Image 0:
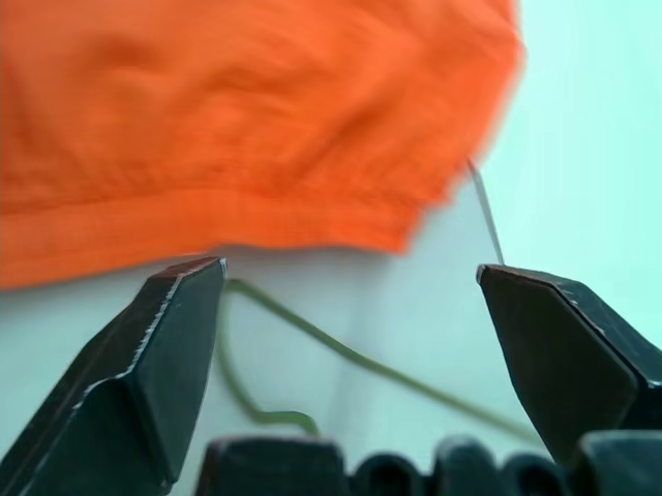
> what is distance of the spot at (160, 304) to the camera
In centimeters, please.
6.8
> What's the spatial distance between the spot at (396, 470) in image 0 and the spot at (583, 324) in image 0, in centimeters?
3.8
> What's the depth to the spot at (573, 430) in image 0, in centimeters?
6.7
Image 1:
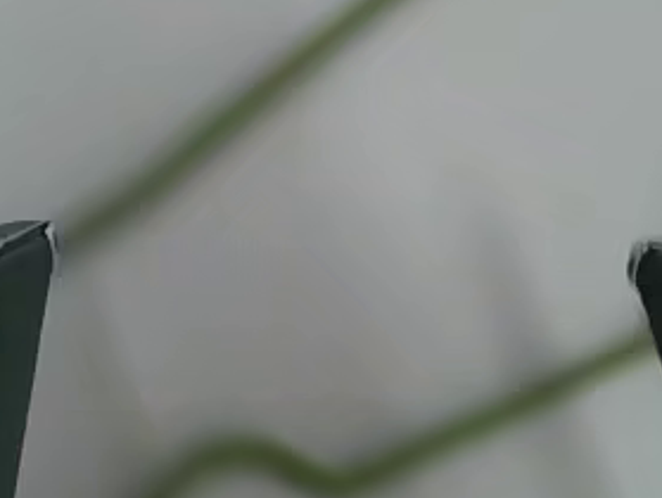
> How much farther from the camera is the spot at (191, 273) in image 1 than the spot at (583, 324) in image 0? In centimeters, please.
7.4
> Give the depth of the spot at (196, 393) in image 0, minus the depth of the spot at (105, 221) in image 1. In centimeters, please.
-6.0
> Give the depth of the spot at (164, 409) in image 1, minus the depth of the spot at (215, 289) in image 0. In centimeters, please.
3.9
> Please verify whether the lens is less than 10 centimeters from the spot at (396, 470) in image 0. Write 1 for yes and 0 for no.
1
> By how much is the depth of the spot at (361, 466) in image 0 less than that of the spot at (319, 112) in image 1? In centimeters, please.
9.5
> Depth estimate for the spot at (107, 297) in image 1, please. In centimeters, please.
13.4
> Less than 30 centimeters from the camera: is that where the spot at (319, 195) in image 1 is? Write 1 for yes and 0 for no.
1
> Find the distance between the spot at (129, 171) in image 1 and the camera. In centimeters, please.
13.9
